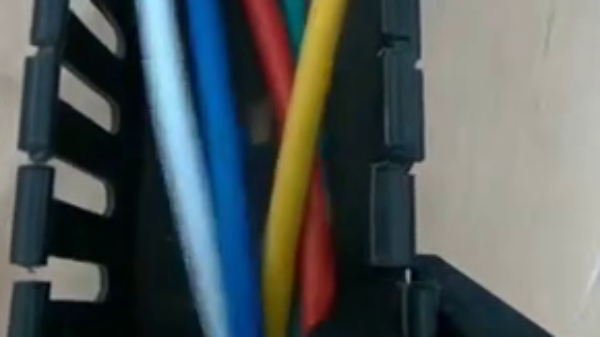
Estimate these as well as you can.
- camera-to-spot at x=176, y=23 distance: 120 mm
- farther from lens, the spot at x=365, y=329 or the spot at x=520, y=209: the spot at x=520, y=209
- depth of the spot at x=141, y=21: 119 mm
- the spot at x=94, y=286 distance to camera: 129 mm
- sensor-to-spot at x=222, y=158 distance: 117 mm
- camera range to the spot at x=336, y=100: 124 mm
